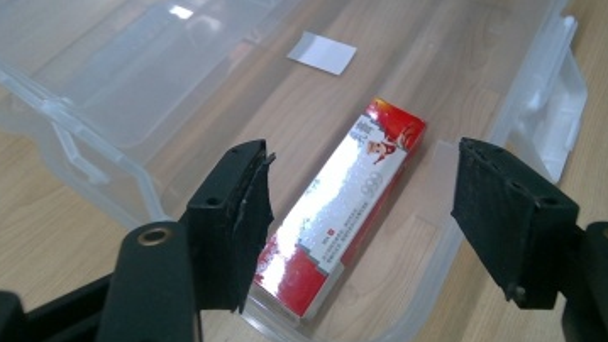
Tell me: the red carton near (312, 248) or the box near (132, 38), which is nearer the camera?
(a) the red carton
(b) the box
(a)

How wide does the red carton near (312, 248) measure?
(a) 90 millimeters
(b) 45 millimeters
(b)

